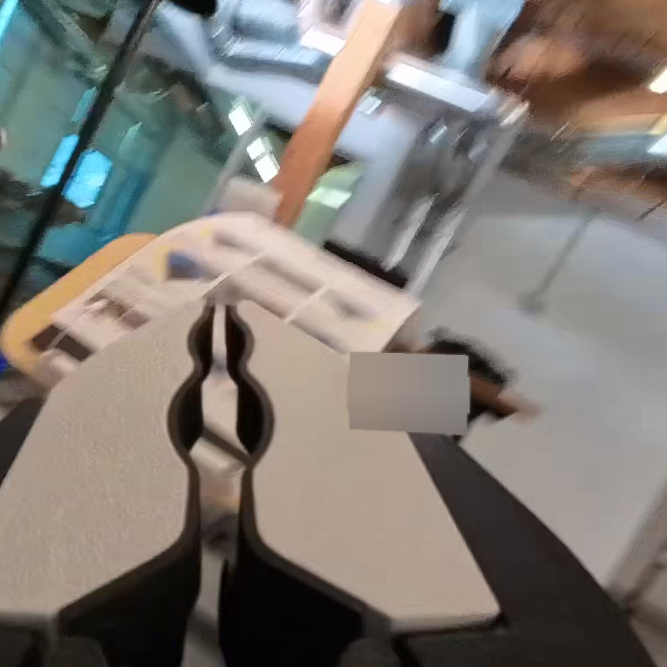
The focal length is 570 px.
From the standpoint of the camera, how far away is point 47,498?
0.070 m

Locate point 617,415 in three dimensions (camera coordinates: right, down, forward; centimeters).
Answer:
(196.2, 62.6, 467.6)

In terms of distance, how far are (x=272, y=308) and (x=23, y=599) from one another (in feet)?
1.828

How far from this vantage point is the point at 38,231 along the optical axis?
1.857 meters

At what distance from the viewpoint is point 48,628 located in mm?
56

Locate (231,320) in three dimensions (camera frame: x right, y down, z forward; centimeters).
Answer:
(-2.4, -0.3, 12.5)

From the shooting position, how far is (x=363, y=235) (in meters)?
4.276

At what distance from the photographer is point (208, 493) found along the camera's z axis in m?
0.458

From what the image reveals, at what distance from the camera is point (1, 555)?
6.2cm

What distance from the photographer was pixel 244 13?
3616 millimetres

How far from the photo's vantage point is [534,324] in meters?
4.759

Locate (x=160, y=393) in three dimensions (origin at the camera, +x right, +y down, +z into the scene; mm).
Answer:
(-30, 10, 93)

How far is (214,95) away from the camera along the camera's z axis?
4547 mm
